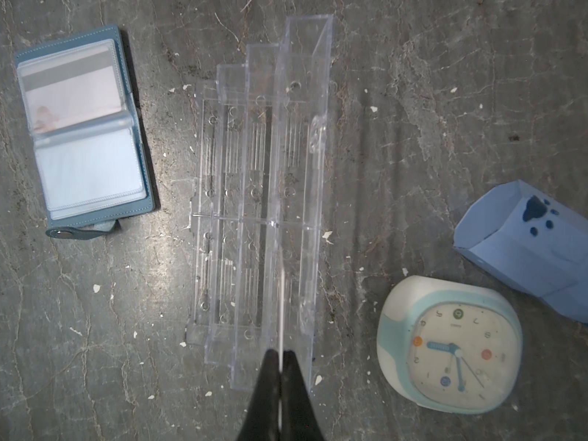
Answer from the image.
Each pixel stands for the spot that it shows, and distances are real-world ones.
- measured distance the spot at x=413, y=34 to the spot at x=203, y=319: 0.30 m
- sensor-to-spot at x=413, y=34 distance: 0.22 m
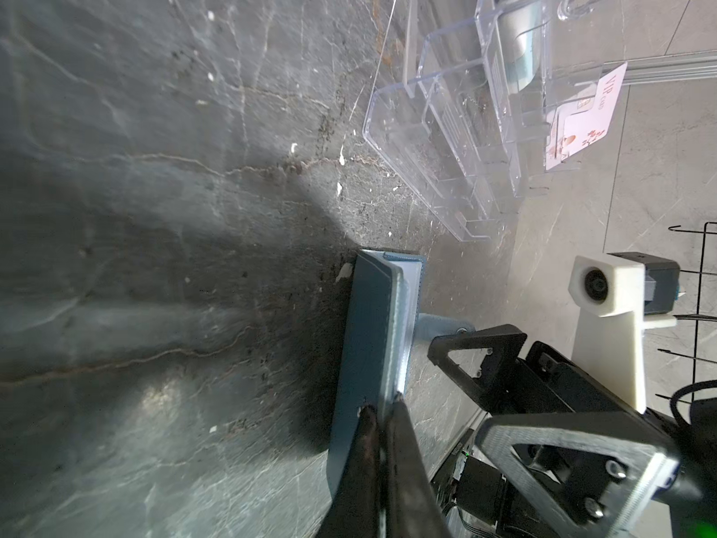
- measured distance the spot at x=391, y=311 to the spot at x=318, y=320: 0.04 m
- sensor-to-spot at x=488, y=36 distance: 0.13 m
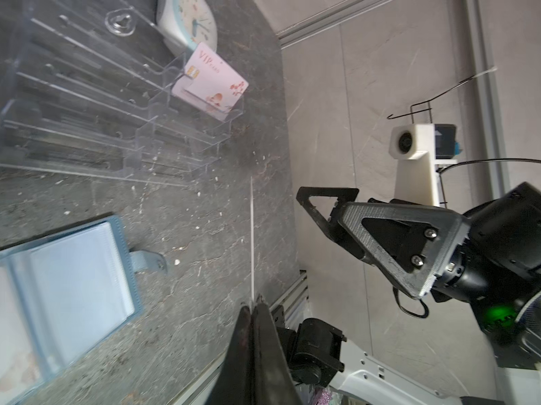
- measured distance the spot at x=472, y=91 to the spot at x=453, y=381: 0.67 m
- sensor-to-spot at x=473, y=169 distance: 0.57 m
